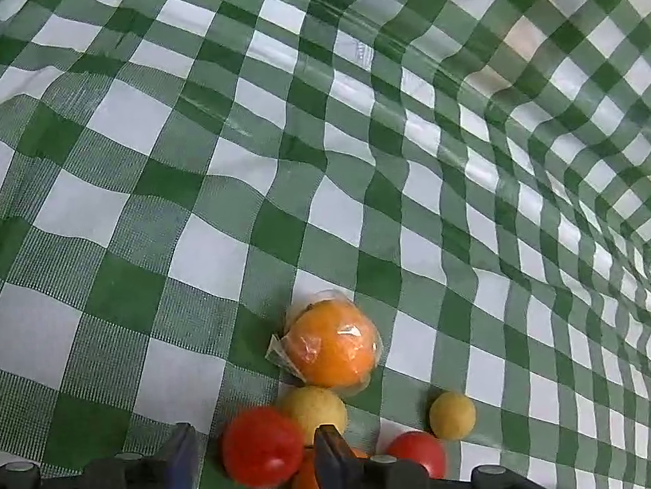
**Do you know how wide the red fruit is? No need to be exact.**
approximately 31 mm

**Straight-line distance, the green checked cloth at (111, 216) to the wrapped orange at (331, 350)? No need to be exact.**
approximately 106 mm

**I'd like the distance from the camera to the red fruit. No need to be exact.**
approximately 178 mm

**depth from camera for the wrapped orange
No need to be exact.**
approximately 201 mm

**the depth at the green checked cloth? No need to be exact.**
approximately 200 mm

